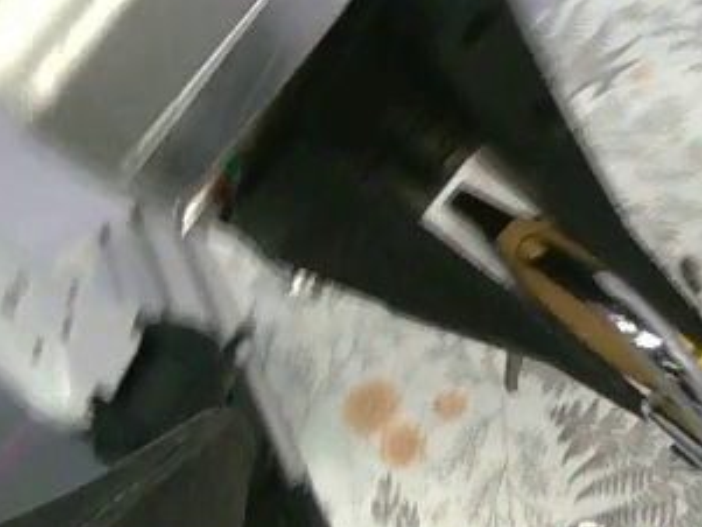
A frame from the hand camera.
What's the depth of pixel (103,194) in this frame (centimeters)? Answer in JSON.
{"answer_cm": 87.2}
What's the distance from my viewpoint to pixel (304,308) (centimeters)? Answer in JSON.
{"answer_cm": 73.4}
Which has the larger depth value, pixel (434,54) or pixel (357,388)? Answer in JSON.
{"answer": "pixel (357,388)"}
